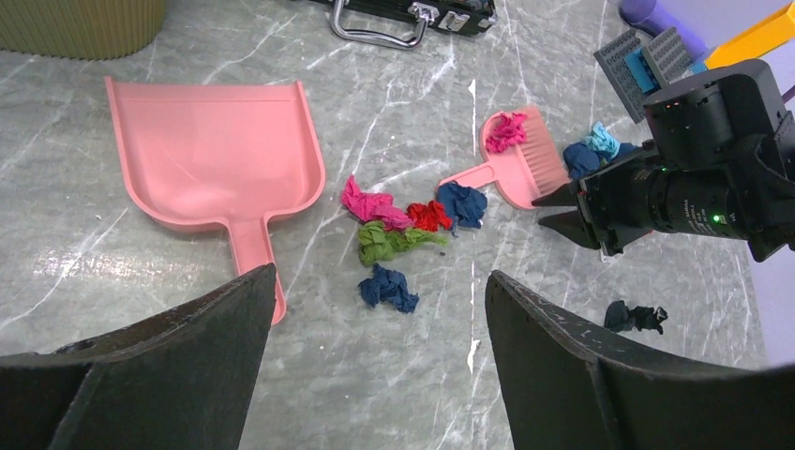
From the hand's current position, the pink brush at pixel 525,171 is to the right.
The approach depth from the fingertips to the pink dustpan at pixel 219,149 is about seventeen centimetres.
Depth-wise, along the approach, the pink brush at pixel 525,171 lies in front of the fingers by twenty-seven centimetres.
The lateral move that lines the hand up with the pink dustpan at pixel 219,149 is fourteen centimetres left.
